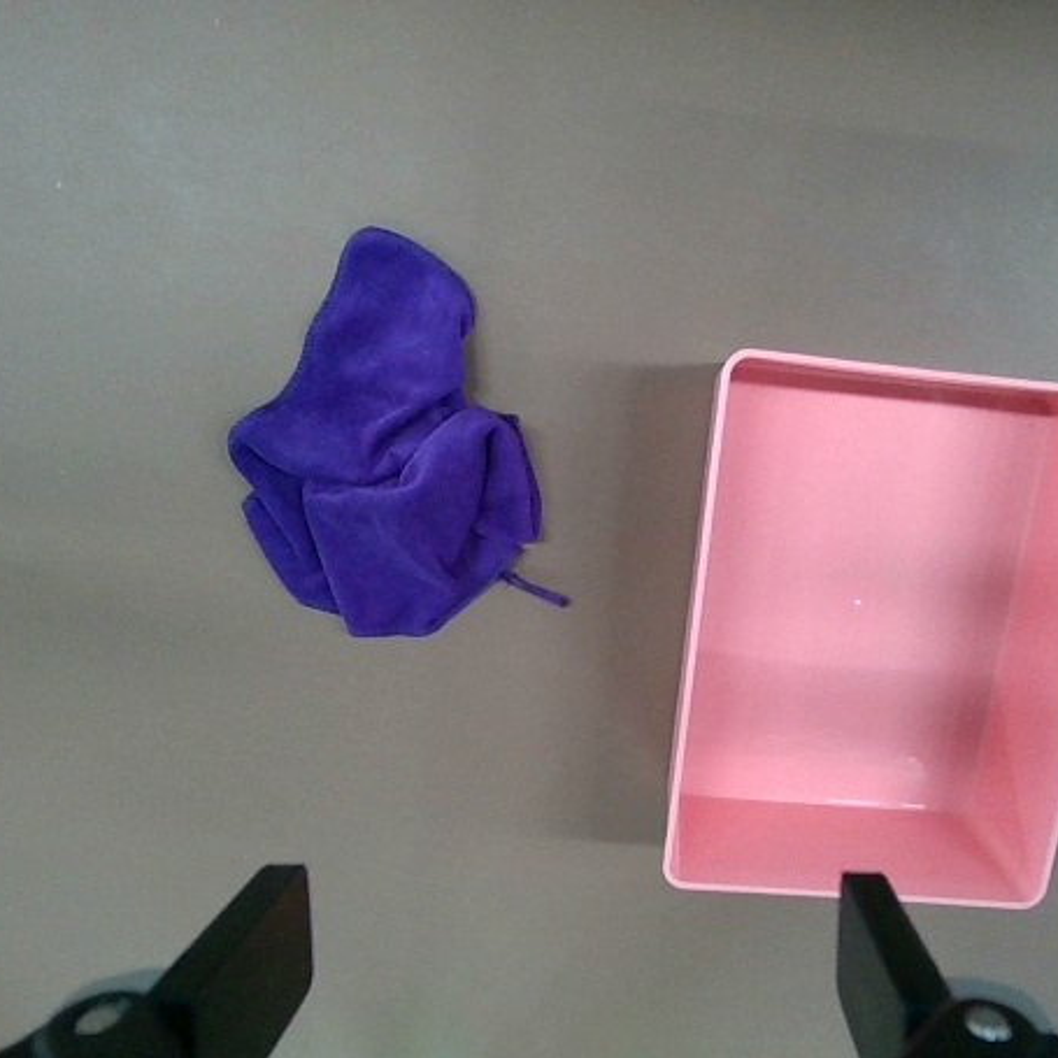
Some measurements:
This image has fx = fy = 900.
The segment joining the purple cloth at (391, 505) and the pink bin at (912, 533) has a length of 0.335 m.
